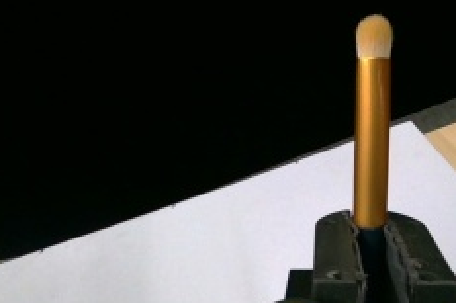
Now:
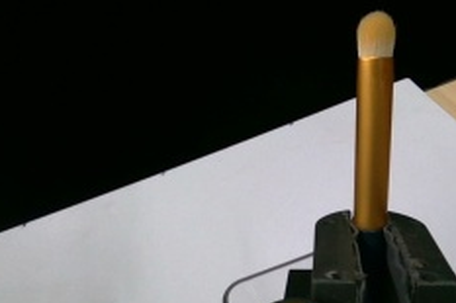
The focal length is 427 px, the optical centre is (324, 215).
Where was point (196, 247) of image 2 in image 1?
[202, 283]
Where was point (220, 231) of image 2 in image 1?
[225, 269]
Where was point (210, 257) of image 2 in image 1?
[215, 294]
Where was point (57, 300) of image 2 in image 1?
out of view
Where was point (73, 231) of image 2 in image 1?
[87, 260]
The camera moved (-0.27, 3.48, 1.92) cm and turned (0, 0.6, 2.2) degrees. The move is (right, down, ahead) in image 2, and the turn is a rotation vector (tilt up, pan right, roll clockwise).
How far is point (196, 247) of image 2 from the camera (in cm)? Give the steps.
In image 1: (202, 283)
Lens distortion: small
Without the rotation = (202, 283) rotated by (0, -0.6, -2.2) degrees = (200, 288)
Parallax in y = 288 - 247 = 41 px
Pixels from centre = 288 - 215 = 73 px
Depth = (focal length * move down - pixels from centre * move ahead) / parallax = (427 * 3.48 - 73 * 1.92) / 41 = (1485.96 - 140.16) / 41 = 1345.8 / 41 = 32.8 cm
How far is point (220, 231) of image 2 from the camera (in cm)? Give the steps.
In image 1: (225, 269)
Lens distortion: small
Without the rotation = (225, 269) rotated by (0, -0.6, -2.2) degrees = (222, 273)
Parallax in y = 273 - 231 = 42 px
Pixels from centre = 273 - 215 = 58 px
Depth = (focal length * move down - pixels from centre * move ahead) / parallax = (427 * 3.48 - 58 * 1.92) / 42 = (1485.96 - 111.36) / 42 = 1374.6 / 42 = 32.7 cm
